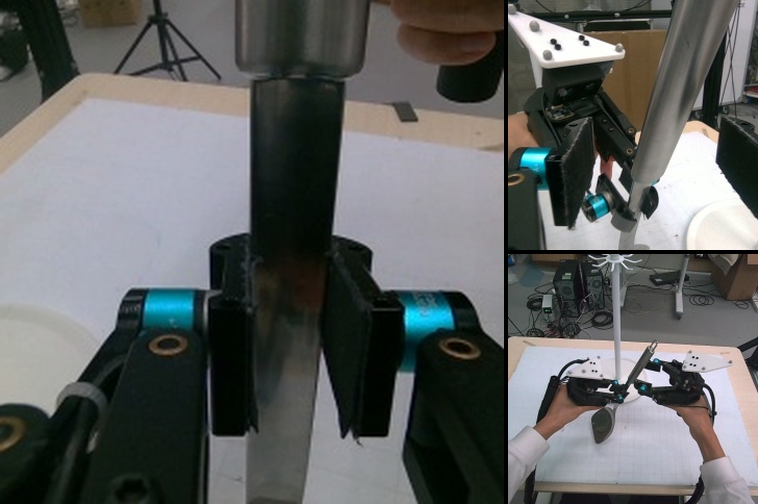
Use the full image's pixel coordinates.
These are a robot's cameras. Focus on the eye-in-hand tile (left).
Give me the difference in range between point (x=3, y=78) and point (x=490, y=476), the first being farther. Answer in metres. Leave out the unit.
1.982
Give me the difference in range between point (x=19, y=110) and point (x=469, y=421), the first being farther. Answer in metres. Leave out the unit.
1.781
Give me the difference in range between point (x=202, y=214) and point (x=74, y=412), the first being farther. Answer in metres. Leave out the unit.
0.344
Less than 0.048 metres between the lens and point (x=368, y=334)?
No.
how far is it point (x=368, y=334) to point (x=19, y=110)
Answer in metres. Leave out the unit.
2.101
